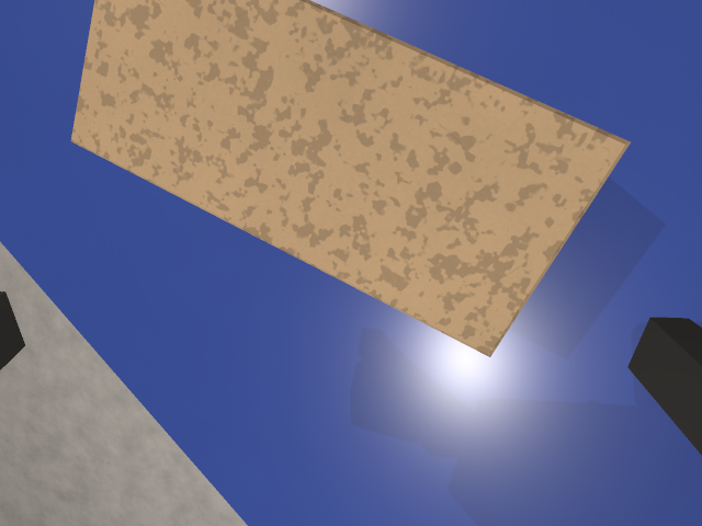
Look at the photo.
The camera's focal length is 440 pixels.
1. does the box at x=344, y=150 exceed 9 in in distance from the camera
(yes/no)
No.
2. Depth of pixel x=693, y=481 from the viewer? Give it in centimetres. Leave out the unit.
15.8
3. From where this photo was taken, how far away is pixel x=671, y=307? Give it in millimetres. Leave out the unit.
144
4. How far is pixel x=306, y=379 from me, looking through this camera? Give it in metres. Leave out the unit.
0.188
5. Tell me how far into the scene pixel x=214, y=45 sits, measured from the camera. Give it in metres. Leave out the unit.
0.093
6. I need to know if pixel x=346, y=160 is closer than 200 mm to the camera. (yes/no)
Yes.
